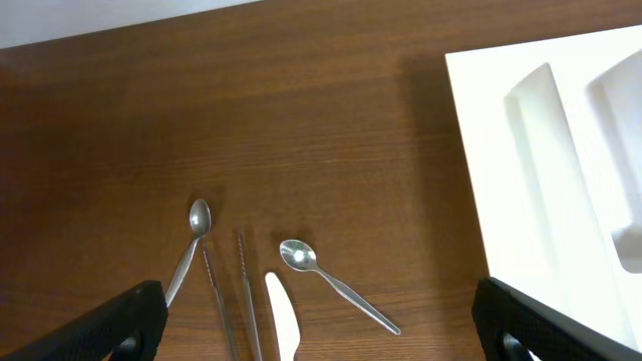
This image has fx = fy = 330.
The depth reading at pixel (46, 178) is 42.1 centimeters.
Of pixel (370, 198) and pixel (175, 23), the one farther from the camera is pixel (175, 23).
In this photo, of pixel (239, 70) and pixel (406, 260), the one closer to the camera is pixel (406, 260).
